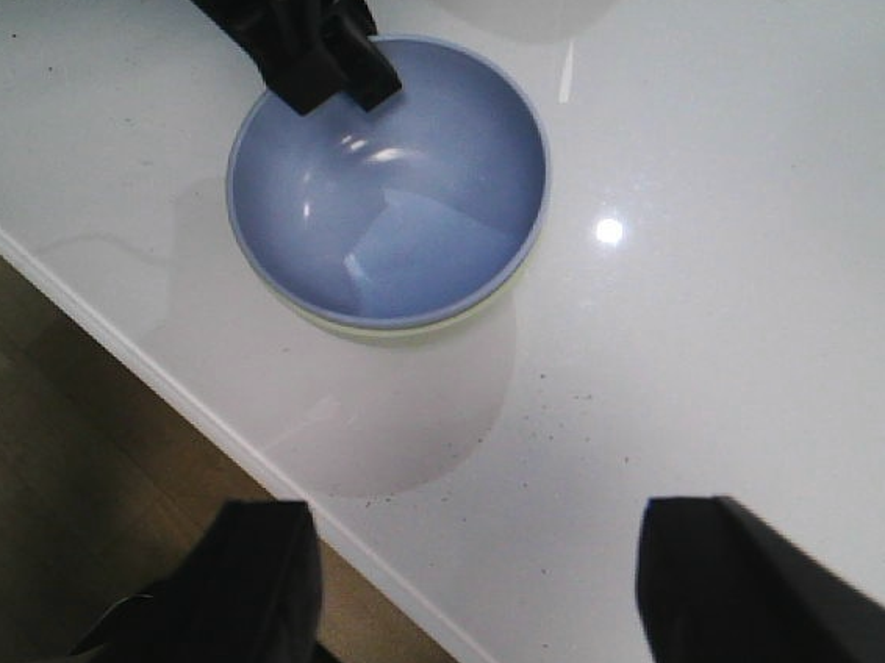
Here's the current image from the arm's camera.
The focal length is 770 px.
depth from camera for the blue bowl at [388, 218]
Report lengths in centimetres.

37.6 cm

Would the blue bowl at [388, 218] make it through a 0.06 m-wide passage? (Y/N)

N

